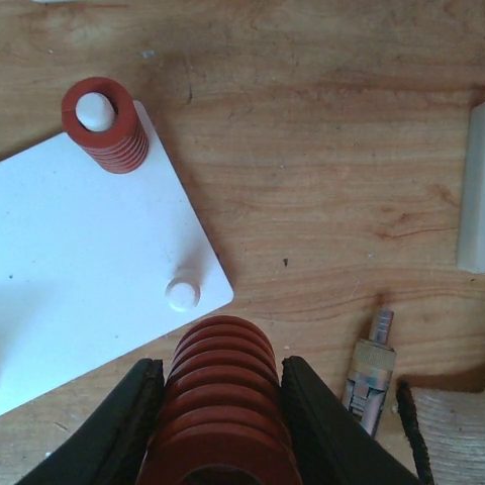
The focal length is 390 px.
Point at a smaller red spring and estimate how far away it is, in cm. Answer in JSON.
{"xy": [105, 126], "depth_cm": 15.6}
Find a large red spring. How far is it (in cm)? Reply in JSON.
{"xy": [221, 399], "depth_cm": 8.0}
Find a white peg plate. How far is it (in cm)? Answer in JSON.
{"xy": [41, 273], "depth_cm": 20.6}
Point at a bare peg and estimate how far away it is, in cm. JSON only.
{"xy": [182, 294], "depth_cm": 19.0}
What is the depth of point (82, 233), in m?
0.21
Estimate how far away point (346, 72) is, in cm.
23.0
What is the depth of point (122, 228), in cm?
20.8
